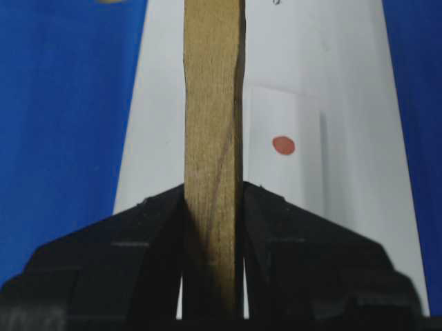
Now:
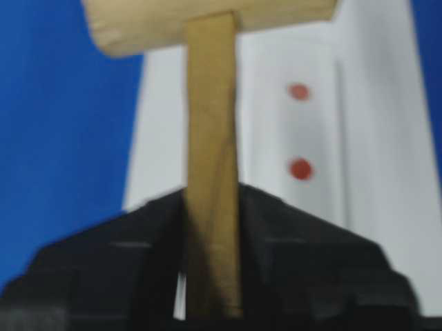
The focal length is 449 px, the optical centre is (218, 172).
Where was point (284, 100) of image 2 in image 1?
[269, 154]
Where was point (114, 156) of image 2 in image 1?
[93, 205]
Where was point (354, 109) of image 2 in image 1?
[338, 162]
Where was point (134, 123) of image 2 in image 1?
[116, 171]
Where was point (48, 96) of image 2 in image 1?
[28, 139]
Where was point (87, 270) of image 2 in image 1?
on the gripper
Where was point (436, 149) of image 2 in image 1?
[418, 206]
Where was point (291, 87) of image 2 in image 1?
[277, 141]
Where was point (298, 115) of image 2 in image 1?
[282, 170]
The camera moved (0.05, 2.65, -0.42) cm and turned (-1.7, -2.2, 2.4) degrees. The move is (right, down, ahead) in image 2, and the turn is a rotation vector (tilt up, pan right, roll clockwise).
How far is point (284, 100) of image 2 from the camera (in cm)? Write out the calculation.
Match in image 1: (269, 154)
Lens distortion: small
With the camera's turn undone = (269, 154) rotated by (1.7, 2.2, -2.4) degrees = (286, 138)
Parallax in y = 138 - 100 = 38 px
Pixels from centre = 138 - 172 = -34 px
Depth = (focal length × move down - pixels from centre × move ahead) / parallax = (449 × 2.65 - (-34) × (-0.42)) / 38 = (1189.85 - 14.28) / 38 = 1175.57 / 38 = 30.9 cm
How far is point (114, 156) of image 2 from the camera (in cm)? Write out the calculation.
Match in image 1: (93, 205)
Lens distortion: small
With the camera's turn undone = (93, 205) rotated by (1.7, 2.2, -2.4) degrees = (113, 196)
Parallax in y = 196 - 156 = 40 px
Pixels from centre = 196 - 172 = 24 px
Depth = (focal length × move down - pixels from centre × move ahead) / parallax = (449 × 2.65 - 24 × (-0.42)) / 40 = (1189.85 - (-10.08)) / 40 = 1199.93 / 40 = 30.0 cm
